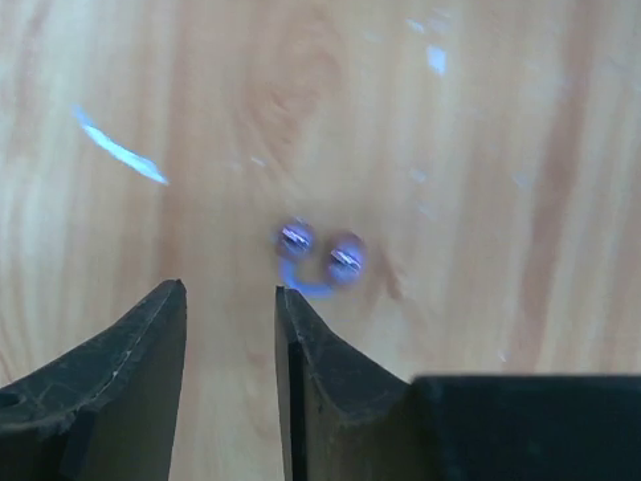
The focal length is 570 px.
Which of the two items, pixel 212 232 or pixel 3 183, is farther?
pixel 212 232

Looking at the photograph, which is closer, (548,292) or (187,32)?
(187,32)

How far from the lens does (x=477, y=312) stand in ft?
0.724

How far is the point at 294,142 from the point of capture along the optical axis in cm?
18.2

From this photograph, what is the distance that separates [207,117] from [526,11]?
114 mm

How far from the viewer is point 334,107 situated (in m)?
0.184

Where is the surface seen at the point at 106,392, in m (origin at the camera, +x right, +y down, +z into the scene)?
(-0.030, 0.022, 0.077)

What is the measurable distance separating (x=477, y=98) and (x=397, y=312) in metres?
0.079

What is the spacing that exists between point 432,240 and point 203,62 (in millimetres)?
100

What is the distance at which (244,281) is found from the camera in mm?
187

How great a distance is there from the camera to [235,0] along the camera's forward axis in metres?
0.166

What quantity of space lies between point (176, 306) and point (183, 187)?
5.1 cm

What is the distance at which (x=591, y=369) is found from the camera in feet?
0.806

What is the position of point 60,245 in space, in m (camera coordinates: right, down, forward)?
(-0.079, 0.002, 0.165)

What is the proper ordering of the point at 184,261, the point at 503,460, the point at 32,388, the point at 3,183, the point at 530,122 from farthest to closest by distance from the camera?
the point at 530,122, the point at 184,261, the point at 3,183, the point at 32,388, the point at 503,460

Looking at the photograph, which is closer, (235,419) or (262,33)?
(262,33)

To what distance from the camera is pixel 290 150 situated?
182 millimetres

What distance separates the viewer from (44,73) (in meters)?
0.153

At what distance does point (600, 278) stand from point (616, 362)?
39 millimetres

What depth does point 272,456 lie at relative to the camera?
206 millimetres

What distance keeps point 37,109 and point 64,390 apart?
0.350 ft

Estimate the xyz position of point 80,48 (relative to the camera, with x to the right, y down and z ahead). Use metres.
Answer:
(-0.069, -0.055, 0.154)

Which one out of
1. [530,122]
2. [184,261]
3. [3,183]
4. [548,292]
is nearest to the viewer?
[3,183]
